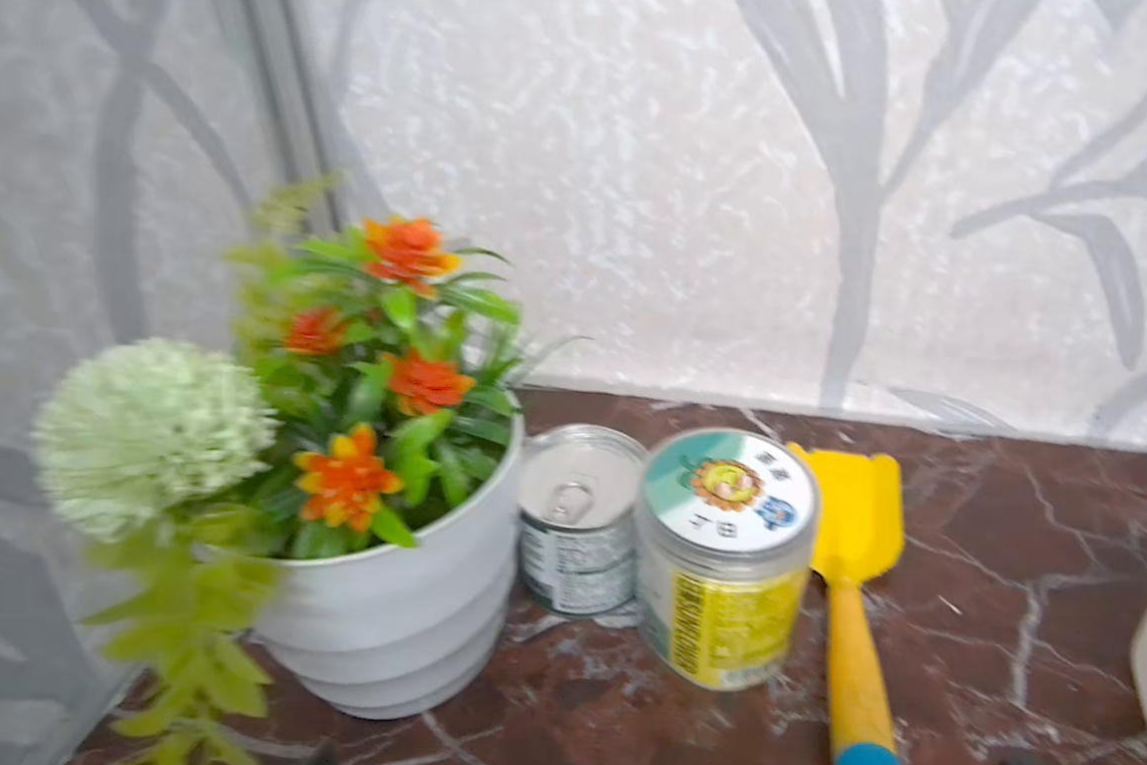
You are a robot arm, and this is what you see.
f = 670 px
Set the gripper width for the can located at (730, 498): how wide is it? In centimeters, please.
7.4 centimeters.
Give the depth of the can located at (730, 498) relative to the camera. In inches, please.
11.7 inches.
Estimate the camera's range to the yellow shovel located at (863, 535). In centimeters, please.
38.4 centimeters.
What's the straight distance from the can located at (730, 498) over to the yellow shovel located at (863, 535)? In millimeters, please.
126 millimeters.
